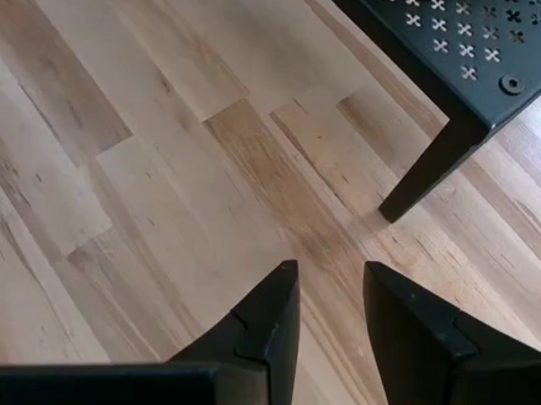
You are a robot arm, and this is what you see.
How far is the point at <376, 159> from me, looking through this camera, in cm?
29.4 cm
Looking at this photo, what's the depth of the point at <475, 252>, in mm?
273 mm
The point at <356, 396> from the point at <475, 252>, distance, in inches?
5.1 in
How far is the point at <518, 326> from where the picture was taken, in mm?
257 mm
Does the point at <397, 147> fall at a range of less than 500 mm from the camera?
yes
